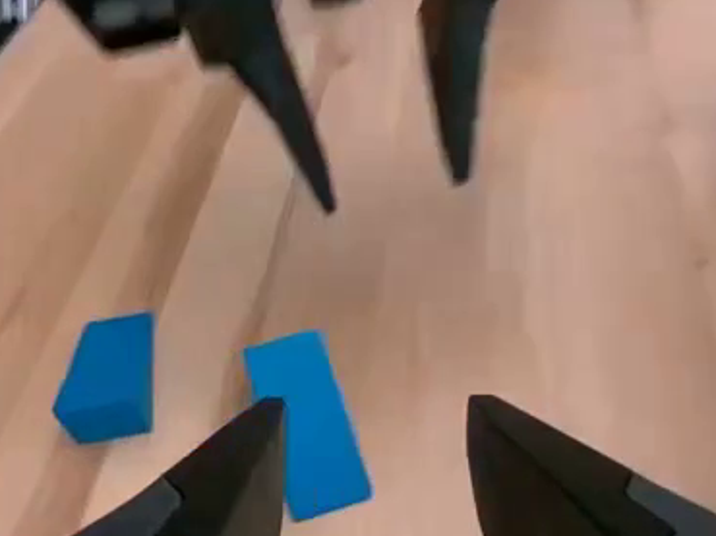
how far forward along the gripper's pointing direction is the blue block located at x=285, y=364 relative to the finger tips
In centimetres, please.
11.8 centimetres forward.
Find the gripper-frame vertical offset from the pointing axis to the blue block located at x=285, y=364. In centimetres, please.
4.5 centimetres down.
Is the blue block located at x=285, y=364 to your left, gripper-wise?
Yes.
